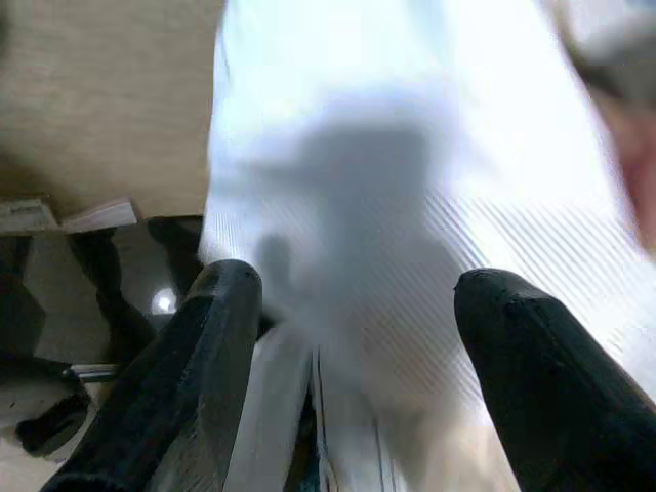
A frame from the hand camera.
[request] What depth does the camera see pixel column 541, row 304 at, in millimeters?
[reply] roughly 76 mm
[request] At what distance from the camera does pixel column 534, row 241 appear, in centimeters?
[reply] roughly 11.6 cm
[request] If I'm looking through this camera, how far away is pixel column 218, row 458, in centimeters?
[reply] roughly 6.9 cm
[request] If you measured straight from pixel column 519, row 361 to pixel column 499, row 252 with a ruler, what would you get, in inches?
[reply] roughly 1.9 in
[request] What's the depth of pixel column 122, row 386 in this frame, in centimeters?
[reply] roughly 6.1 cm
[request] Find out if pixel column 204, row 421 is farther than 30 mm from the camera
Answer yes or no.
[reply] yes
